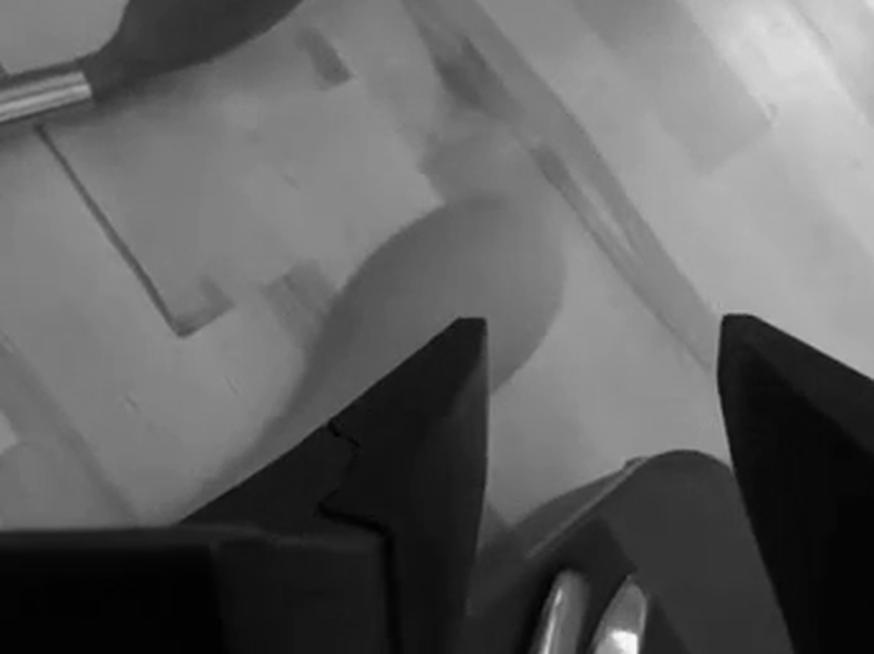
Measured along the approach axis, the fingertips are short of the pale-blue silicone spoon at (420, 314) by 12.1 centimeters.
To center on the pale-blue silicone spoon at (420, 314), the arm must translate left.
